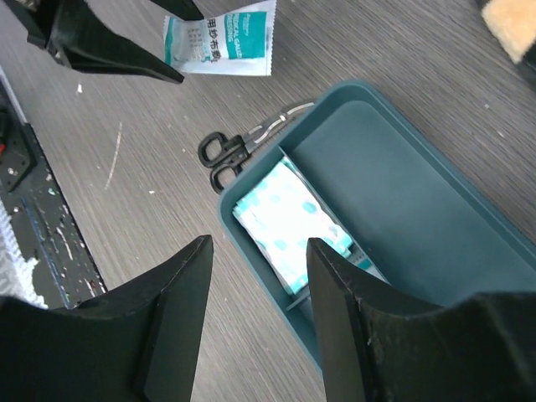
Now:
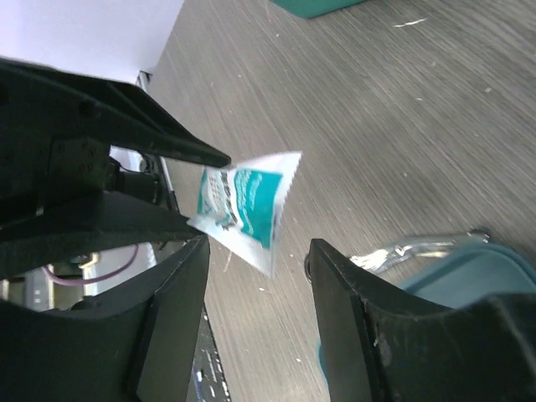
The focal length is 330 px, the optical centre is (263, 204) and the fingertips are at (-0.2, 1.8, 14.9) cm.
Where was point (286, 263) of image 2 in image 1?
[178, 159]
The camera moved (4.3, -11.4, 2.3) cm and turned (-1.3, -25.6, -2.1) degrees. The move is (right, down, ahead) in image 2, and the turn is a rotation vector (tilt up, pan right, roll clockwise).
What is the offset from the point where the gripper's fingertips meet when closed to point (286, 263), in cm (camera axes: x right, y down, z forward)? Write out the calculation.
Same point in image 1: (178, 159)
Lens distortion: small
Without the rotation = (178, 159) rotated by (1.3, 25.6, 2.1) degrees = (330, 151)
Parallax in y = 151 − 263 = -112 px
Pixels from centre = 151 − 204 = -53 px
Depth = (focal length × move down − pixels from centre × move ahead) ÷ parallax = (330 × (-11.4) − (-53) × 2.3) ÷ (-112) = (-3762 − (-121.9)) ÷ (-112) = -3640.1 ÷ (-112) = 32.5 cm
Right of the camera = (x − centre x) × depth ÷ focal length = (286 − 263) × 32.5 ÷ 330 = 2.3 cm
Down from the camera = (y − centre y) × depth ÷ focal length = (263 − 204) × 32.5 ÷ 330 = 5.8 cm
Offset = (right, down, depth) − fingertips = (2.3, 5.8, 32.5) − (-0.2, 1.8, 14.9) = (2.5, 4.0, 17.6) cm
Is that point where the fingertips would close? no
